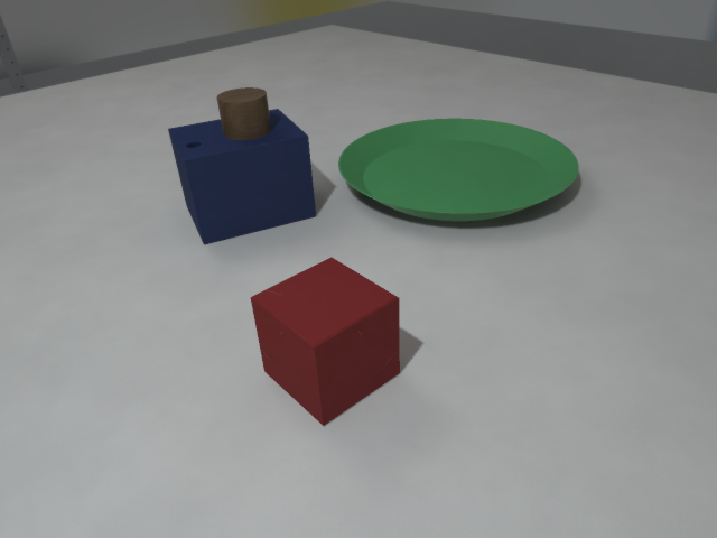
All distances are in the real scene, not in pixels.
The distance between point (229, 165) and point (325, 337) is 17.6 centimeters.
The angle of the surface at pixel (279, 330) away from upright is 0 deg.
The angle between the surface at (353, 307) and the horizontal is 0 deg.
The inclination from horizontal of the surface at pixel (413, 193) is 0 deg.
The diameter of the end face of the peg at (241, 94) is 3.2 centimeters.
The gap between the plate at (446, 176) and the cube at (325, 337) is 10.7 centimeters.
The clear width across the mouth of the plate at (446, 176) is 17.5 centimeters.
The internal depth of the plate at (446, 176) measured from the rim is 1.4 centimeters.
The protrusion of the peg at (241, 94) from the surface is 2.5 centimeters.
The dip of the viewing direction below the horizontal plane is 34 deg.
